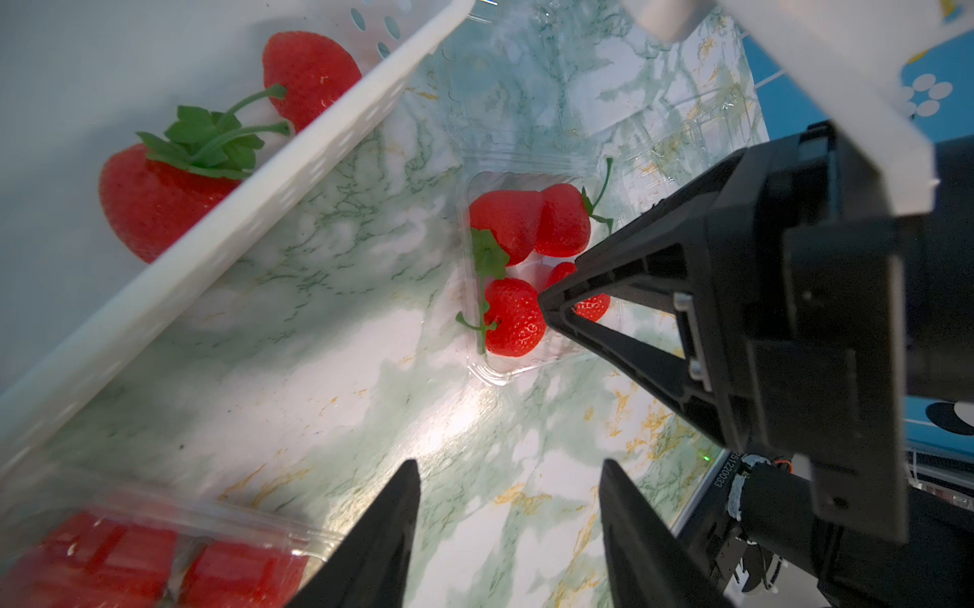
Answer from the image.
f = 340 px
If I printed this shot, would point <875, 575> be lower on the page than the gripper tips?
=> Yep.
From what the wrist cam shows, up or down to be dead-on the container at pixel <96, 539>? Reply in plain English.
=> Down in the wrist-cam view.
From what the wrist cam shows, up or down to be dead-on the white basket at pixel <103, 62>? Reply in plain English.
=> Up in the wrist-cam view.
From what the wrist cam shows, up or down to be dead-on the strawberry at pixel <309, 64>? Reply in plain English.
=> Up in the wrist-cam view.
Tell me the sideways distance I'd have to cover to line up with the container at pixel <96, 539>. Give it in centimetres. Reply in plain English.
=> Close to 13.3 centimeters left.
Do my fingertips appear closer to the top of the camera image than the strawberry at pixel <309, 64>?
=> Nope.
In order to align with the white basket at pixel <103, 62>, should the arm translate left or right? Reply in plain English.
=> Left, I think.
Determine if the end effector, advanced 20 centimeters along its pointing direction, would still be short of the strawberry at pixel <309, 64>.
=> nope
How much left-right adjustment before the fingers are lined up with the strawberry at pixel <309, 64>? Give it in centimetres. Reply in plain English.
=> Looks like 7.5 centimeters left.
